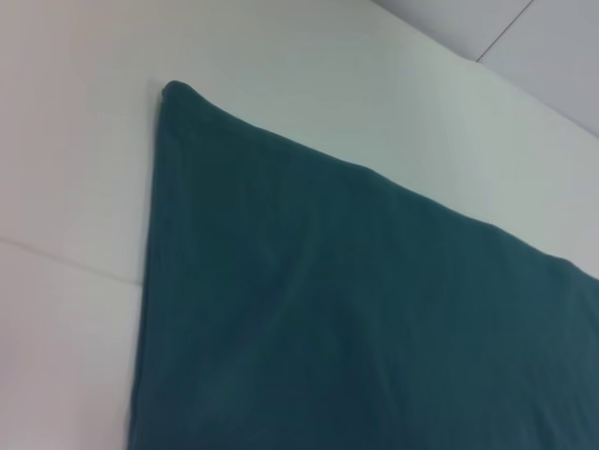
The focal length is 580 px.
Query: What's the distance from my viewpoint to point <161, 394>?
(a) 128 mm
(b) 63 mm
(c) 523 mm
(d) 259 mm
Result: (d)
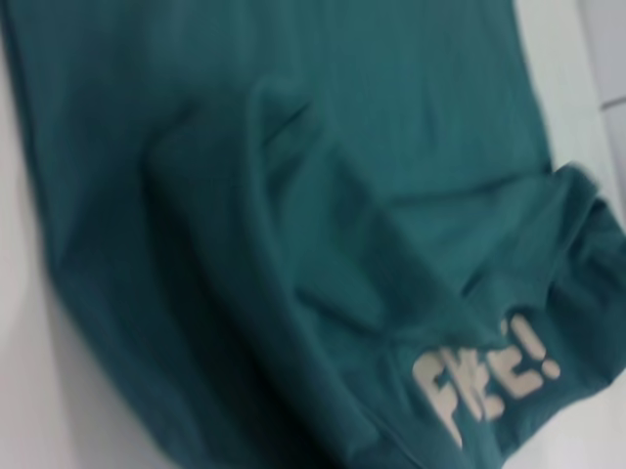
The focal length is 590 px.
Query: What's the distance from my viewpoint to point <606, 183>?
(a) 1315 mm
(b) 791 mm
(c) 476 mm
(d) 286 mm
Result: (b)
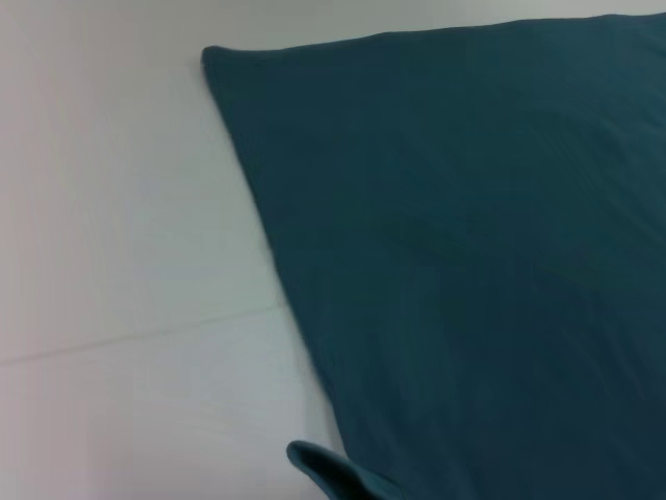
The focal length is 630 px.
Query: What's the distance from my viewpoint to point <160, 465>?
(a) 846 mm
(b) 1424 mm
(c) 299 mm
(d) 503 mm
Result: (c)
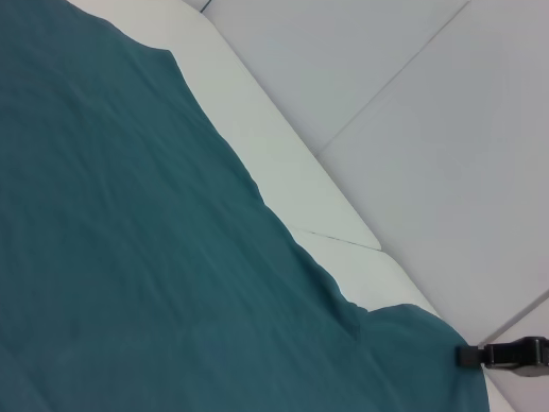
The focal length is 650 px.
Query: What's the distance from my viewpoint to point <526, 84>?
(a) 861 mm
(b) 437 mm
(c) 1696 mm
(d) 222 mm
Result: (a)
